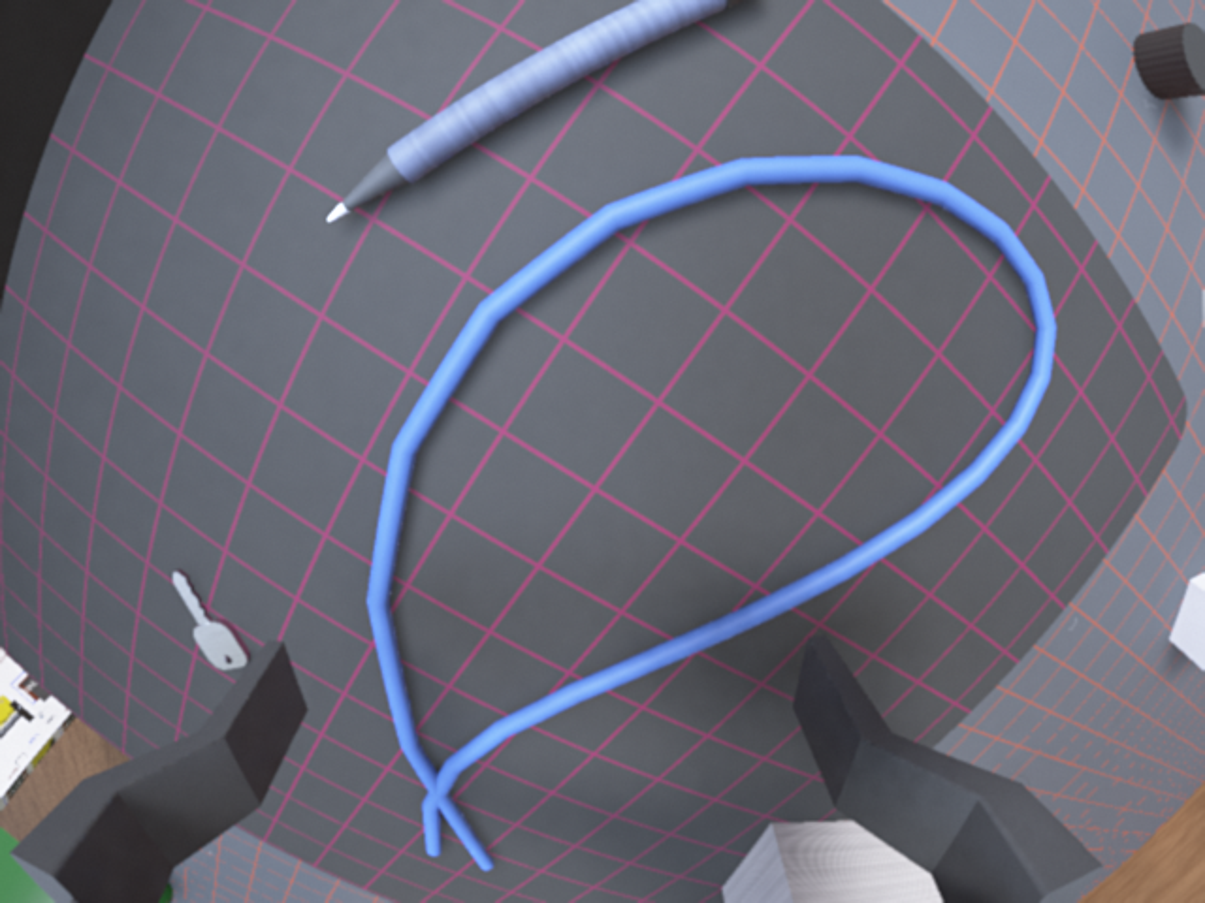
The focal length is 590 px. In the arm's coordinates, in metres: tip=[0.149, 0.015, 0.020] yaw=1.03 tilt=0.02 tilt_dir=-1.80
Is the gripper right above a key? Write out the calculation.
Key: at (213, 631)
Going straight down, the gripper lands at: (551, 577)
Offset right in the image ≈ -0.113 m
Offset up in the image ≈ -0.024 m
Image right, in the arm's axes = (cos(yaw), sin(yaw)) = (cos(1.03), sin(1.03)) = (0.515, 0.857)
Image up, in the arm's axes = (-sin(yaw), cos(yaw)) = (-0.857, 0.515)
Move = offset right × image right + offset up × image up = -0.113 × (0.515, 0.857) + (-0.024) × (-0.857, 0.515) = (-0.038, -0.109) m
New position = tip + move = (0.149, 0.015) + (-0.038, -0.109) = (0.111, -0.094) m
Distance to move = √((-0.038)² + (-0.109)²) = 0.115 m
Lined up (within 0.02 m)? 0.115 ≥ 0.02, so no
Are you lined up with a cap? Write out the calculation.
Cap: at (1151, 74)
Going straight down, the gripper lands at: (551, 577)
Offset right in the image ≈ 0.186 m
Offset up in the image ≈ 0.158 m
Image right, in the arm's axes = (cos(yaw), sin(yaw)) = (cos(1.03), sin(1.03)) = (0.515, 0.857)
Image up, in the arm's axes = (-sin(yaw), cos(yaw)) = (-0.857, 0.515)
Move = offset right × image right + offset up × image up = 0.186 × (0.515, 0.857) + 0.158 × (-0.857, 0.515) = (-0.040, 0.241) m
New position = tip + move = (0.149, 0.015) + (-0.040, 0.241) = (0.109, 0.256) m
Distance to move = √((-0.040)² + 0.241²) = 0.244 m
Lined up (within 0.02 m)? 0.244 ≥ 0.02, so no
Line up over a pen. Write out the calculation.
Pen: at (524, 91)
Going straight down, the gripper lands at: (551, 577)
Offset right in the image ≈ -0.001 m
Offset up in the image ≈ 0.117 m
Image right, in the arm's axes = (cos(yaw), sin(yaw)) = (cos(1.03), sin(1.03)) = (0.515, 0.857)
Image up, in the arm's axes = (-sin(yaw), cos(yaw)) = (-0.857, 0.515)
Move = offset right × image right + offset up × image up = -0.001 × (0.515, 0.857) + 0.117 × (-0.857, 0.515) = (-0.101, 0.059) m
New position = tip + move = (0.149, 0.015) + (-0.101, 0.059) = (0.048, 0.074) m
Distance to move = √((-0.101)² + 0.059²) = 0.117 m
Lined up to begin with (within 0.02 m)? 0.117 ≥ 0.02, so no
